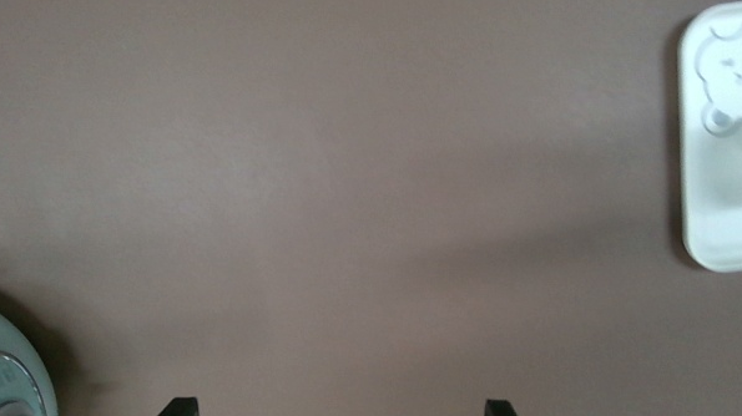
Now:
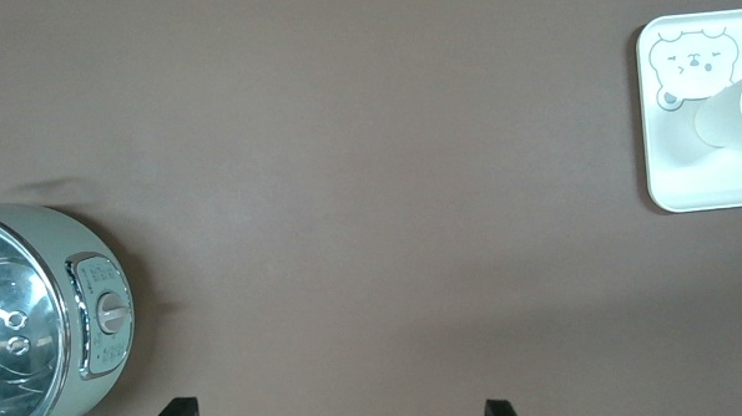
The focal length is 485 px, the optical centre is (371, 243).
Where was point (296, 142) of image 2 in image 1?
[232, 190]
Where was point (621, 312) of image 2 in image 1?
[639, 386]
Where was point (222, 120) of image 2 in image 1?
[139, 164]
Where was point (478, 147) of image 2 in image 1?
[463, 190]
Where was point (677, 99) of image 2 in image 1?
[731, 119]
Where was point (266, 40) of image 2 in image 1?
[184, 58]
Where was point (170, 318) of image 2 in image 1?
[102, 398]
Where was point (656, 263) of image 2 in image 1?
[687, 328]
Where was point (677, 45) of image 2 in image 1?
[737, 44]
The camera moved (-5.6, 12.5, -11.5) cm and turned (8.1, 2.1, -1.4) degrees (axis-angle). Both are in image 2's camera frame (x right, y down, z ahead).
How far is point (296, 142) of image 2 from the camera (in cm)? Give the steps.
In image 1: (232, 190)
Lens distortion: small
Corrected for the turn = (232, 190) rotated by (-8.1, -2.1, 1.4) degrees = (214, 255)
Disparity in y = 255 - 142 = 113 px
Pixels from centre = 255 - 243 = 12 px
Depth = (focal length * move down - pixels from centre * move ahead) / disparity = (485 * 12.5 - 12 * (-11.5)) / 113 = (6062.5 - (-138)) / 113 = 6200.5 / 113 = 54.9 cm
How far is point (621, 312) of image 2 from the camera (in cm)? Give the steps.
In image 1: (639, 386)
Lens distortion: small
Corrected for the turn = (639, 386) rotated by (-8.1, -2.1, 1.4) degrees = (626, 467)
Disparity in y = 467 - 312 = 155 px
Pixels from centre = 467 - 243 = 224 px
Depth = (focal length * move down - pixels from centre * move ahead) / disparity = (485 * 12.5 - 224 * (-11.5)) / 155 = (6062.5 - (-2576)) / 155 = 8638.5 / 155 = 55.7 cm
